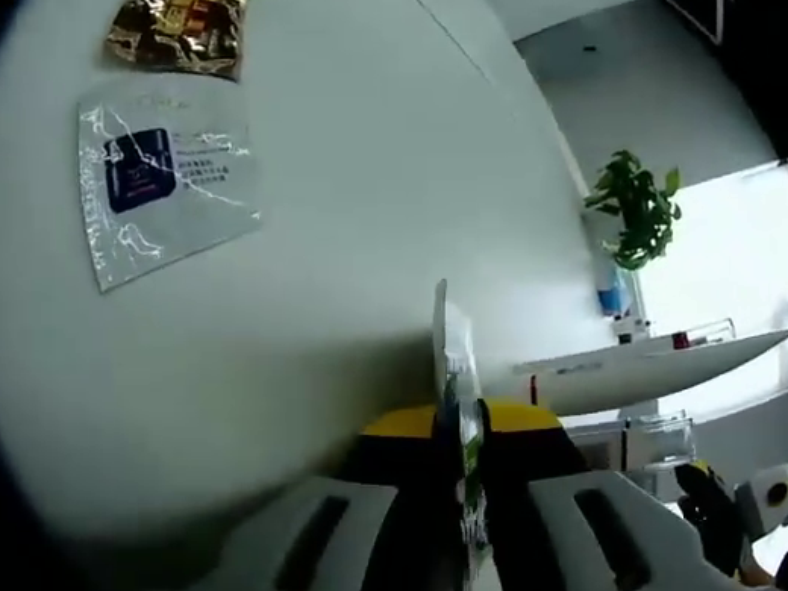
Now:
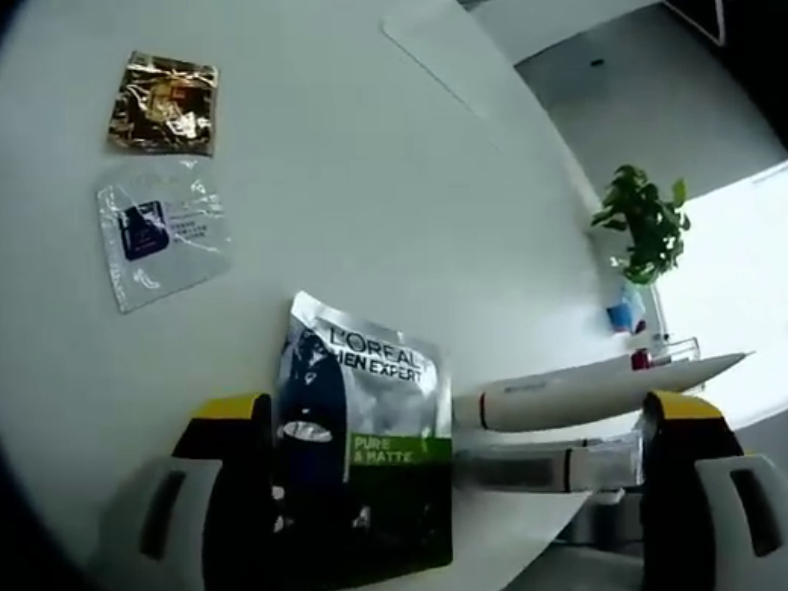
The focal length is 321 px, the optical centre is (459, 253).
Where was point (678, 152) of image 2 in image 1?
[666, 143]
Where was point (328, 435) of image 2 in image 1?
hidden
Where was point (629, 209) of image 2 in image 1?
[623, 194]
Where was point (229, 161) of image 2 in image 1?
[259, 92]
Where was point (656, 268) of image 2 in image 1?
[646, 255]
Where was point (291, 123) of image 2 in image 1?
[327, 61]
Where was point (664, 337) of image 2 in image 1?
[646, 323]
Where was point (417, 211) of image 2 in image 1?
[452, 175]
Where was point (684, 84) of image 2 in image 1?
[677, 77]
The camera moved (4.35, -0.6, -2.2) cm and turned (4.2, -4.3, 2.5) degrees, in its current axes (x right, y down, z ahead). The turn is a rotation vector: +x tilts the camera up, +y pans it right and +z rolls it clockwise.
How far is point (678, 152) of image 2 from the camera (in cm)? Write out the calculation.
In image 1: (666, 143)
Lens distortion: too large to triangulate
Depth ~ 215.0 cm
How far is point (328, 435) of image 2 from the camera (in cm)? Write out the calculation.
In image 1: hidden, so can't triangulate
Depth ~ 12.7 cm
